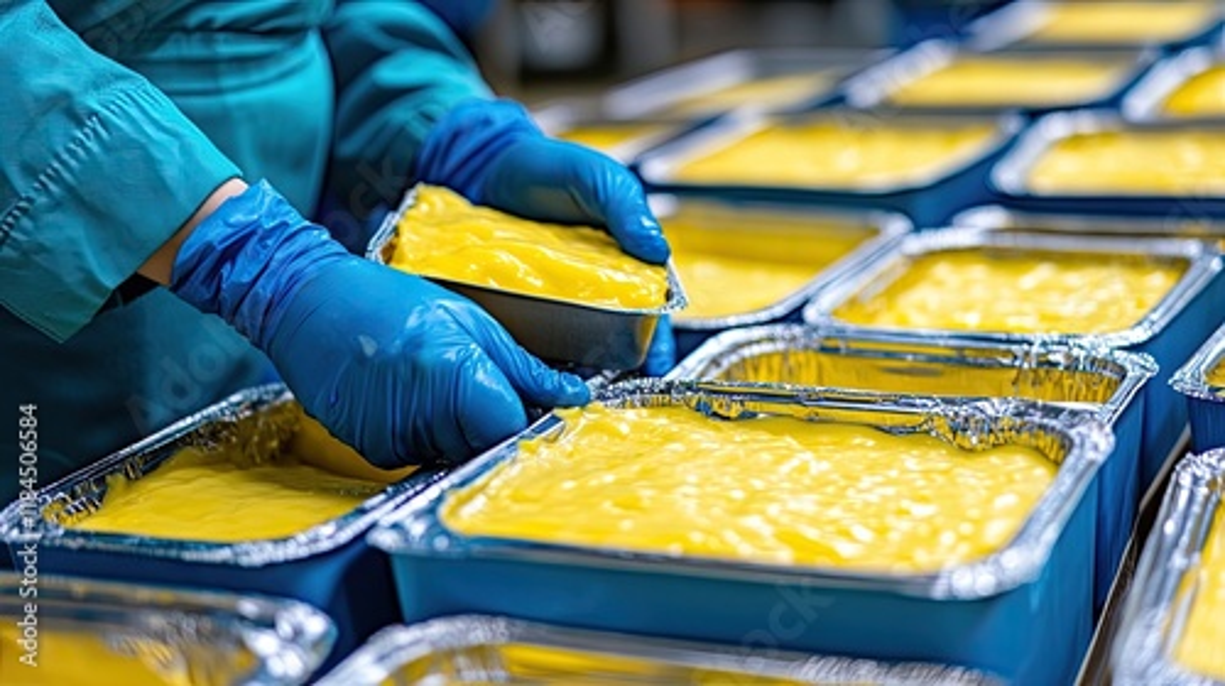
Which sits further from the lens, the blue rubber glove seen at [363, 336] or the rectangular foil container seen at [959, 378]? -> rectangular foil container
Which sits further from the lens, point [121, 42] or point [829, 535]? -> point [121, 42]
How much distance separates the camera from point [711, 410] in mm? Number only. -> 1040
How far away from the viewer does point [339, 363] sit in mm? Number only. -> 976
How far does point [339, 363] sit from point [829, 535] in mm? Number only. -> 231
How much is the distance from the rectangular foil container seen at [959, 378] to the blue rubber glove seen at [363, 336] in mm? Number only. -> 324
How far is point [711, 410] located from point [121, 42] in mm? Number only. -> 337
